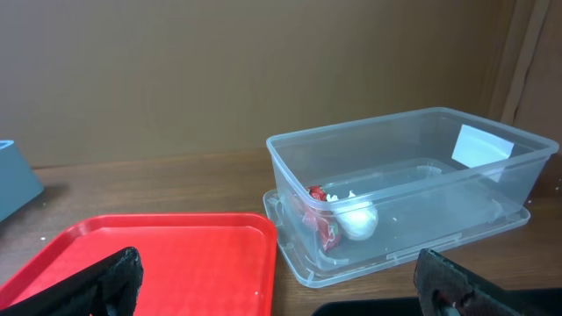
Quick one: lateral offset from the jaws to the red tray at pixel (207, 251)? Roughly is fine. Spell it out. left: eighty-nine millimetres
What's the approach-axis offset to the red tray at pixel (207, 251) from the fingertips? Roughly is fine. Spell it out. two hundred millimetres
